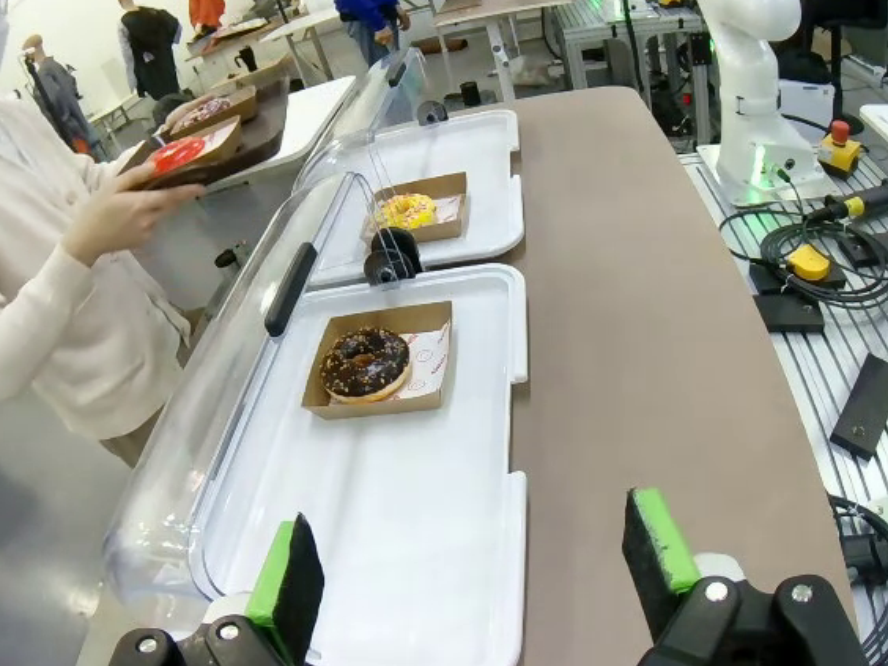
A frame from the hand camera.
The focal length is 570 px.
(1) Swinging the camera right or left would put the black handle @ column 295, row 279 closer to the centre of view. Which is it?
Solution: left
(2) If this photo were rotated a quarter turn anticlockwise, which part would the black handle end up in, bottom or top?
Solution: bottom
